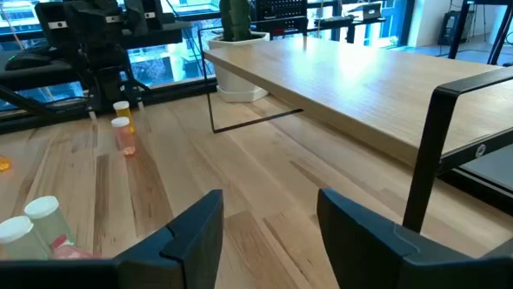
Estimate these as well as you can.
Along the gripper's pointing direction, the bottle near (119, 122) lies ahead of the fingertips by 13.3 inches.
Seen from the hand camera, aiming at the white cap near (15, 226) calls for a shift down.
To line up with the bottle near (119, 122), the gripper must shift left.
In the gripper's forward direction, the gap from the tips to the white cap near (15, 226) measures 4.2 inches.
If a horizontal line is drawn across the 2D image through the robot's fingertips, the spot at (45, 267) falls below it.
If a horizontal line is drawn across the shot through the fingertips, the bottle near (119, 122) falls above it.
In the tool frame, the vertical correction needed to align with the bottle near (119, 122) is 2.2 inches down.
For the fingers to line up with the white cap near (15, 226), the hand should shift 8.4 inches to the left.
